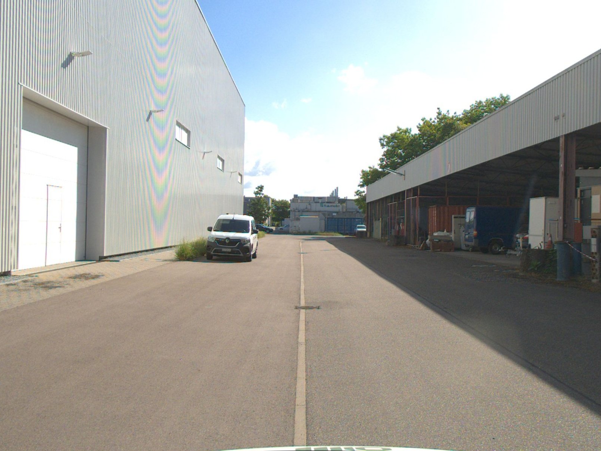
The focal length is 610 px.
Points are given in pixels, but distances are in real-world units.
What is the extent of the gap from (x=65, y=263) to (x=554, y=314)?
48.9ft

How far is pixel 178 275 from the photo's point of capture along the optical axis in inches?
676

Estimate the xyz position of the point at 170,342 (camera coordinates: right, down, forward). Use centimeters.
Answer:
(-166, 142, 775)

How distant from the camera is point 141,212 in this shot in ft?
84.2

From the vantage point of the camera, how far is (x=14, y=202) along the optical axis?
1434 cm

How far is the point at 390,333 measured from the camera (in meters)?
8.66

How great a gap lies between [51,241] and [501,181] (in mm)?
38724

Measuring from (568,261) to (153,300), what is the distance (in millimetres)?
10573

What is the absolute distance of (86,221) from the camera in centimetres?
2103

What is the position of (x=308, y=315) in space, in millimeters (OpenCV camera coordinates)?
(139, 1522, 10808)

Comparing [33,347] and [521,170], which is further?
[521,170]

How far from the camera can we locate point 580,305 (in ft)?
36.4

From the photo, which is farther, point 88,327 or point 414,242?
point 414,242

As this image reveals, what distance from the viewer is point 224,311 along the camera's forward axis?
35.9ft

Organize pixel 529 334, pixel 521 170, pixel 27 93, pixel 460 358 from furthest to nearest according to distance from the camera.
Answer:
pixel 521 170 → pixel 27 93 → pixel 529 334 → pixel 460 358

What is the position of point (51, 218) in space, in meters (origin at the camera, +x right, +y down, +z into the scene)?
(-7.38, -0.19, 18.12)

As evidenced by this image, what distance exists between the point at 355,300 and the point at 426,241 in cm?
2441

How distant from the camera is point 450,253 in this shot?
30.4 meters

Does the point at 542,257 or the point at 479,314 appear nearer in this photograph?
the point at 479,314

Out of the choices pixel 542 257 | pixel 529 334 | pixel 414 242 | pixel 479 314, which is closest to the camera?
pixel 529 334

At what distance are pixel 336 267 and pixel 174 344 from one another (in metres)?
15.1

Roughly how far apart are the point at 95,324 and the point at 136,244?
16.7 meters

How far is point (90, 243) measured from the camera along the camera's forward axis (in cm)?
2108
